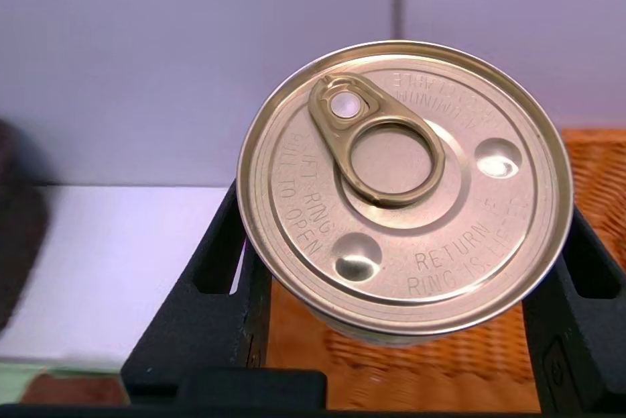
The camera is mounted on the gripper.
Check whether the width of the food can is under 1 in. Yes or no? No
Distance of the gold pull-tab lid from the lens? Tell me briefly. Approximately 3.7 in.
